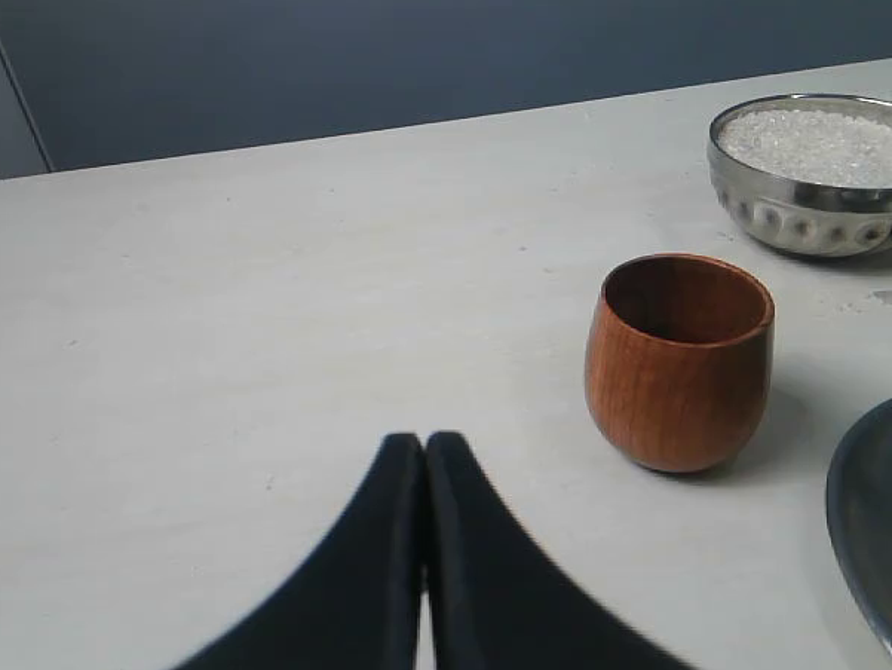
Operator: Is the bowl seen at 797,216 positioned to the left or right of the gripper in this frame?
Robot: right
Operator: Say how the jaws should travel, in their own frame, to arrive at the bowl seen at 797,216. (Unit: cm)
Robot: 21.0 cm to the right, 3.1 cm down and 29.6 cm forward
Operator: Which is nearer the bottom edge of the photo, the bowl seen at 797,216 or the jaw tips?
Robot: the jaw tips
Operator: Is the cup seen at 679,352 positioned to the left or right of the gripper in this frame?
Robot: right
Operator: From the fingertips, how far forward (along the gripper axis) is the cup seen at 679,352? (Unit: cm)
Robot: 15.0 cm
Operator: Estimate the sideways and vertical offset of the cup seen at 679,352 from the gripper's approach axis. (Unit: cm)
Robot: 9.8 cm to the right and 4.6 cm down
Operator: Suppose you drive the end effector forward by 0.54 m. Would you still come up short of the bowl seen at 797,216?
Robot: no
